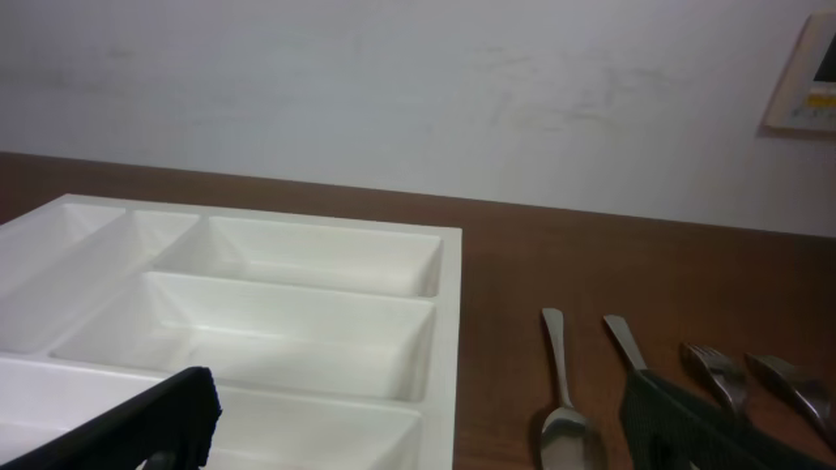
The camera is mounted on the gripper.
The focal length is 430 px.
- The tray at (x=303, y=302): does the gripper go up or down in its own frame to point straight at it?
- For pointing at the tray at (x=303, y=302), the required vertical shift in the gripper frame is down.
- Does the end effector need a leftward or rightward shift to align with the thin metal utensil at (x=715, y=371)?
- Right, judging by the image.
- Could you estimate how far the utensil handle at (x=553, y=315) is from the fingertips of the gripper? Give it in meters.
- Approximately 0.327 m.
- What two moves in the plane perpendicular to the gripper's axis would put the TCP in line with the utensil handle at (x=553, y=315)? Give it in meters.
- In the end effector's frame, pointing the fingers straight at the utensil handle at (x=553, y=315) calls for a shift of 0.127 m right and 0.161 m down.
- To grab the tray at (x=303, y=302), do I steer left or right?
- Hmm, left.
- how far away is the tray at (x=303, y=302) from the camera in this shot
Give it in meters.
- Around 0.337 m.
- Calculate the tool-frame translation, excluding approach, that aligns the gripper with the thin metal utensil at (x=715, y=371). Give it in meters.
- The gripper should go 0.232 m right and 0.162 m down.
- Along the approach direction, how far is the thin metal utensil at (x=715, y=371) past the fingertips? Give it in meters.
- Roughly 0.182 m ahead of the tips.
